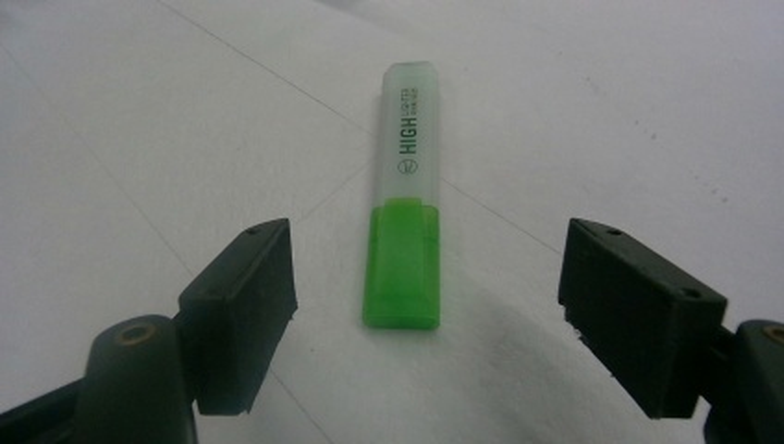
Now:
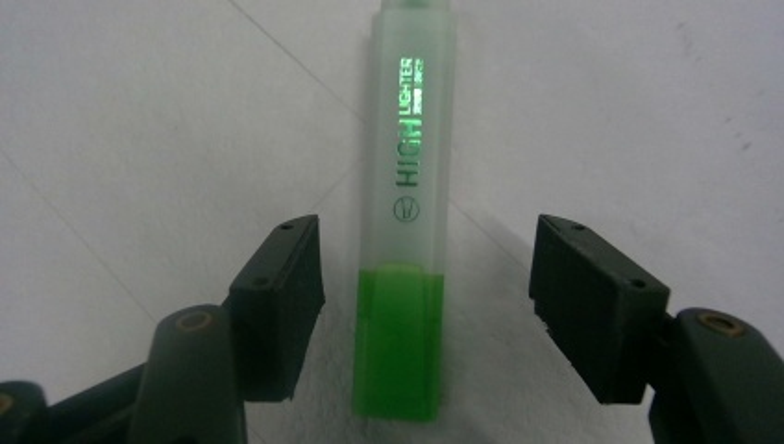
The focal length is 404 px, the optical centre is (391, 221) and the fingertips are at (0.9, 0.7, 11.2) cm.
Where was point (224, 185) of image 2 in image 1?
[269, 179]
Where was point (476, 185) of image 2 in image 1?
[461, 170]
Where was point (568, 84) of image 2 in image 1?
[520, 110]
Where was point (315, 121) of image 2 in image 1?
[340, 139]
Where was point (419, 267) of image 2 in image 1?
[417, 200]
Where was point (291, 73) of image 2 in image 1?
[325, 114]
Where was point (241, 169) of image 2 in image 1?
[284, 168]
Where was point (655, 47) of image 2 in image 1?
[574, 89]
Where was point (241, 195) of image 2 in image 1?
[281, 184]
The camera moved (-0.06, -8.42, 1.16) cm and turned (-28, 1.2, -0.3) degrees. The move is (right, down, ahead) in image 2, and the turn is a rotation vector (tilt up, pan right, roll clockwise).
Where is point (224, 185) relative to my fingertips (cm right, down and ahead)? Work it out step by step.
In image 1: (269, 179)
Lens distortion: small
Without the rotation = (269, 179) rotated by (28, -1.2, 0.3) degrees = (235, -53)
Parallax in y = -53 - 185 = -238 px
Pixels from centre = -53 - 221 = -274 px
Depth = (focal length · move down - pixels from centre · move ahead) / parallax = (404 · (-8.42) - (-274) · 1.16) / (-238) = (-3401.68 - (-317.84)) / (-238) = -3083.84 / (-238) = 13.0 cm
Right of the camera = (x - centre x) · depth / focal length = (224 - 391) · 13.0 / 404 = -5.4 cm
Down from the camera = (y - centre y) · depth / focal length = (185 - 221) · 13.0 / 404 = -1.2 cm
From the fingertips = (right, down, depth) - fingertips = (-5.4, -1.2, 13.0) - (0.9, 0.7, 11.2) = (-6.3, -1.9, 1.8) cm
Between the fingers? no
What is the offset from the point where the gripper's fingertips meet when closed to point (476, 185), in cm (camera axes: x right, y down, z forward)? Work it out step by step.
In image 1: (461, 170)
Lens distortion: small
Without the rotation = (461, 170) rotated by (28, -1.2, 0.3) degrees = (467, -63)
Parallax in y = -63 - 185 = -248 px
Pixels from centre = -63 - 221 = -284 px
Depth = (focal length · move down - pixels from centre · move ahead) / parallax = (404 · (-8.42) - (-284) · 1.16) / (-248) = (-3401.68 - (-329.44)) / (-248) = -3072.24 / (-248) = 12.4 cm
Right of the camera = (x - centre x) · depth / focal length = (476 - 391) · 12.4 / 404 = 2.6 cm
Down from the camera = (y - centre y) · depth / focal length = (185 - 221) · 12.4 / 404 = -1.1 cm
From the fingertips = (right, down, depth) - fingertips = (2.6, -1.1, 12.4) - (0.9, 0.7, 11.2) = (1.7, -1.8, 1.2) cm
Between the fingers? no
